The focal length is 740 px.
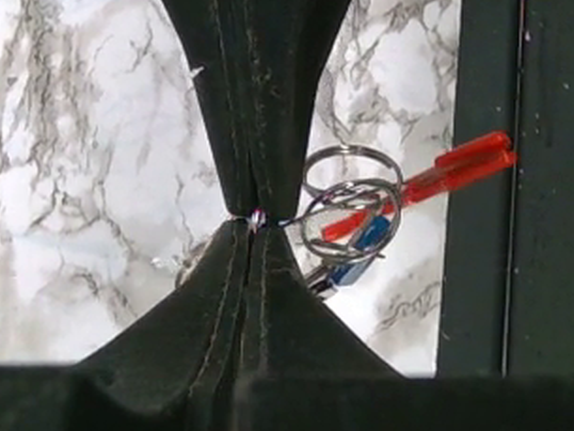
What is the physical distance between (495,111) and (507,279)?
9.7 centimetres

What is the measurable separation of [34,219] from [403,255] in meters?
0.22

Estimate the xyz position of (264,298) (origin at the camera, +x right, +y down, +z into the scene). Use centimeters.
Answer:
(-0.3, 1.1, 10.2)

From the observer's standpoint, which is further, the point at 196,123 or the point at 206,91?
the point at 196,123

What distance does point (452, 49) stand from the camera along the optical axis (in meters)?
0.43

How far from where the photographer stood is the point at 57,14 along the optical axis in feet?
1.50

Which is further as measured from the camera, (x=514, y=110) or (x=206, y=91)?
(x=514, y=110)

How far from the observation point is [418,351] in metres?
0.42

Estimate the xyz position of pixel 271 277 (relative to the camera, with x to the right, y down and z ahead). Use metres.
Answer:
(-0.002, 0.009, 0.111)

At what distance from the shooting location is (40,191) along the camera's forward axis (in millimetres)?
450

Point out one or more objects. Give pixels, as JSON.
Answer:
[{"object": "blue tag", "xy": [369, 238]}, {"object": "keyring", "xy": [349, 192]}]

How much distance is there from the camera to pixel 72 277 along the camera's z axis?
0.44 metres

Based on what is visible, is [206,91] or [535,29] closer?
[206,91]

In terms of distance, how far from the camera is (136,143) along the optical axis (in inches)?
17.58

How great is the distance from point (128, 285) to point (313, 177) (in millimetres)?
126

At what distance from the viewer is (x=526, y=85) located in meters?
0.43

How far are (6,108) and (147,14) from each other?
0.11 metres

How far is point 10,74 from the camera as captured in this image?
1.503ft
